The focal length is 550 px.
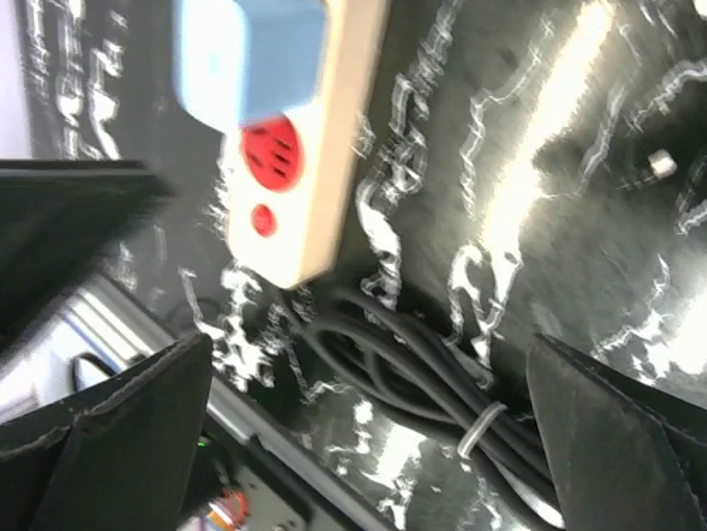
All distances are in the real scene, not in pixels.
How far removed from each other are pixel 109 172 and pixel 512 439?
18.9 cm

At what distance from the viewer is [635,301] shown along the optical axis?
0.644ft

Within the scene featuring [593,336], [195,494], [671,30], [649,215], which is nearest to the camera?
[671,30]

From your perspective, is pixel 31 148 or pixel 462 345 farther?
pixel 31 148

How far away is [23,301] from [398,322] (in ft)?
0.481

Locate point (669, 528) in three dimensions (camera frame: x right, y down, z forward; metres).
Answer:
(0.045, 0.038, 0.076)

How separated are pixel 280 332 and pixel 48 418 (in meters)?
0.246

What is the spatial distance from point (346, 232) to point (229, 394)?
188 mm

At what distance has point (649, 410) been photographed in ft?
0.293

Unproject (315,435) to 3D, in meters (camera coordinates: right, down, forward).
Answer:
(-0.024, 0.108, 0.352)

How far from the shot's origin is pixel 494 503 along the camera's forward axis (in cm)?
27.6

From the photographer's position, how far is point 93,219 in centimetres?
18.6

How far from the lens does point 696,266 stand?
180 millimetres

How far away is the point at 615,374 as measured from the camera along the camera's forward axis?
0.108 m

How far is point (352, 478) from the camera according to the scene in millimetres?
344

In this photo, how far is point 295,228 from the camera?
0.250 m

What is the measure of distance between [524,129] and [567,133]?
1.6 centimetres

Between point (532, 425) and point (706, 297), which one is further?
point (532, 425)

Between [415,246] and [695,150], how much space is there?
11.6 cm

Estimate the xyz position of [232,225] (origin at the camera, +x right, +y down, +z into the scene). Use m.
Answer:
(-0.060, -0.020, 0.277)

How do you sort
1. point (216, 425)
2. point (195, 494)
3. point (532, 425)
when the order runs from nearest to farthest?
point (532, 425) < point (195, 494) < point (216, 425)

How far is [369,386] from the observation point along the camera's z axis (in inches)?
11.15
